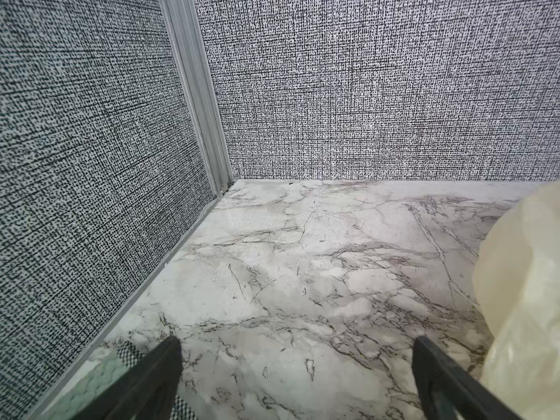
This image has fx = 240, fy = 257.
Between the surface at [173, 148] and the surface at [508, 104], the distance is 570 mm.
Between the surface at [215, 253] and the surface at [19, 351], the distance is 198 mm.
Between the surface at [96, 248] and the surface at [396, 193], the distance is 442 mm.
